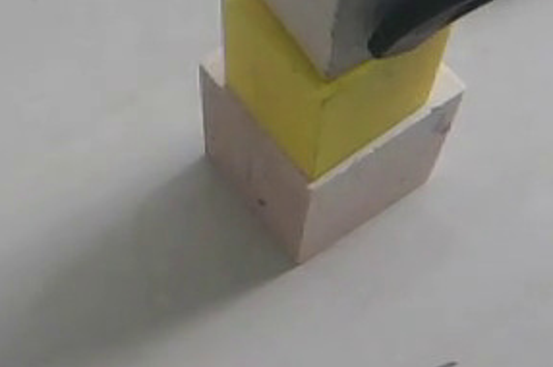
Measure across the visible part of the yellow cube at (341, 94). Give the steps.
True size: about 7.6 cm
Edges: (227, 64), (410, 113)
Apparent size = sqrt((410 - 227)^2 + (113 - 64)^2) = 189 px
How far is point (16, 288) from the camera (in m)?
0.463
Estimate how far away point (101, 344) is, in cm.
45.1
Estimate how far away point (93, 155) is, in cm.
48.4
